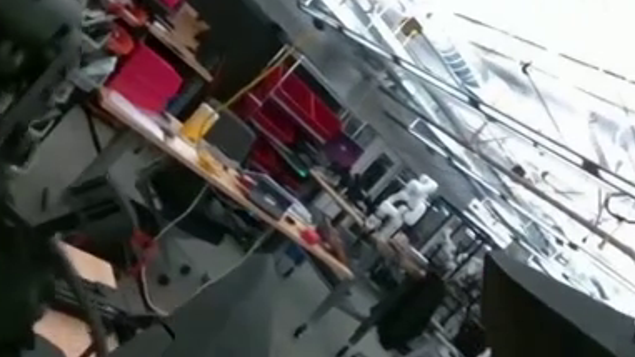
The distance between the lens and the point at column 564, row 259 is 4.9 m.
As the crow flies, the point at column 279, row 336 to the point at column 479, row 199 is 2.5 m.
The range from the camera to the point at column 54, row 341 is 0.7 m.
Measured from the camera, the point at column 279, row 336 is 3.6 m away.
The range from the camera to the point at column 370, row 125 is 5.2 m.
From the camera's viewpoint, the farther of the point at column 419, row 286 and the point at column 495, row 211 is the point at column 495, row 211.
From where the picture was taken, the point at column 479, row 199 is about 5.1 m away.
